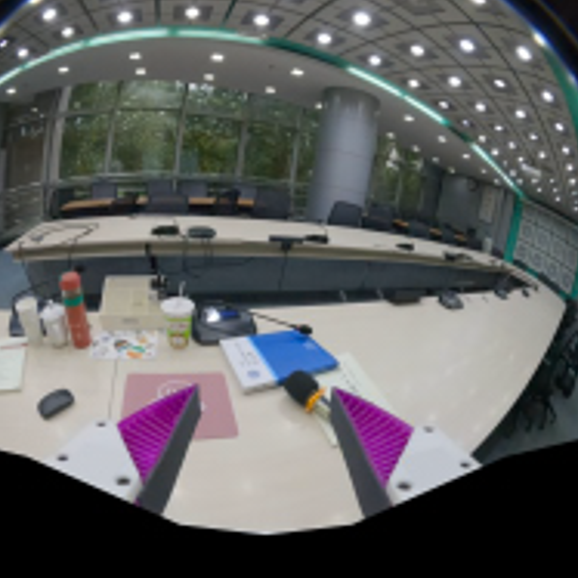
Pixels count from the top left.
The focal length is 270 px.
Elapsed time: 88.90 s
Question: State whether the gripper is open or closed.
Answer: The gripper is open.

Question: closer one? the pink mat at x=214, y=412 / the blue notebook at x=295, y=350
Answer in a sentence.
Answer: Of the pink mat at x=214, y=412 and the blue notebook at x=295, y=350, nearest the camera position is the pink mat.

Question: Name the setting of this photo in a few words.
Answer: A large conference room

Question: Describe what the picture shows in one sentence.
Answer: A gripper with purple ridged fingers is held over a pale conference table with a microphone, a blue and white booklet, a pink mat, a computer mouse, a cup and a red bottle, with more tables and tall windows behind.

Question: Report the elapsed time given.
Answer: The elapsed time is 88.90 s.

